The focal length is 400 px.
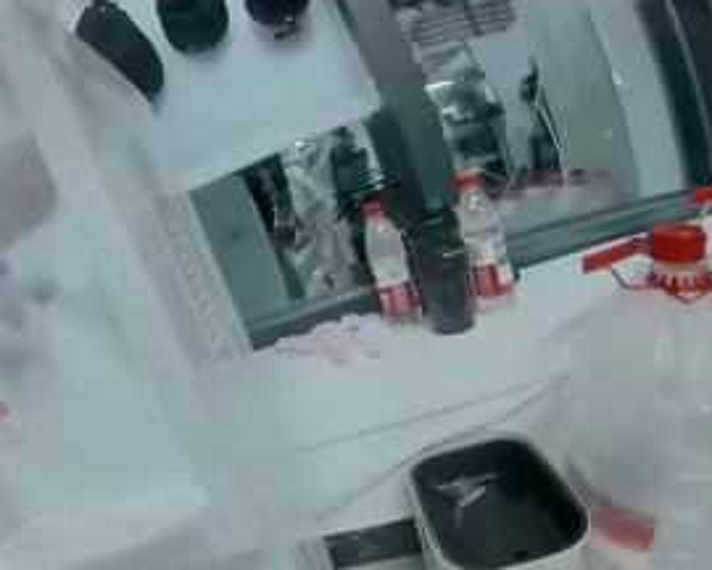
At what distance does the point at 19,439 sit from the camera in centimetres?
24.2

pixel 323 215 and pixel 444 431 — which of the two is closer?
pixel 444 431

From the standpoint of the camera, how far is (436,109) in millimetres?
824

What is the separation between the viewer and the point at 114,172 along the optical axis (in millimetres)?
239

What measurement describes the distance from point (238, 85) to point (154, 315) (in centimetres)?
78.7

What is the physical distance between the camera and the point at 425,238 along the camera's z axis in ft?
2.165

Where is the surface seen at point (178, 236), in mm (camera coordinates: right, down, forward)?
(-154, -51, 345)

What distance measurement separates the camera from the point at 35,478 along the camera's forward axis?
24.8 cm

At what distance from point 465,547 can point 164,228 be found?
548mm

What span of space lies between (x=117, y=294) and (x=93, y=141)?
102mm

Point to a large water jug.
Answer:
[681,383]

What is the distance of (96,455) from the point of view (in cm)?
25.5

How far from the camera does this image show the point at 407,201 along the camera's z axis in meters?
0.871

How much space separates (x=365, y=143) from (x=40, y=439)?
0.910 metres

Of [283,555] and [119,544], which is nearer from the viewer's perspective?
[119,544]

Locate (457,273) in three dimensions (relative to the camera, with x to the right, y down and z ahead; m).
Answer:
(0.156, -0.020, 0.667)

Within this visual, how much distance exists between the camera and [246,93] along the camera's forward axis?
868 mm

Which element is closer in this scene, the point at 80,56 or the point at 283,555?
the point at 80,56

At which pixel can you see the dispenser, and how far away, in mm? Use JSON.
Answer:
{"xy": [17, 312], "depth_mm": 199}
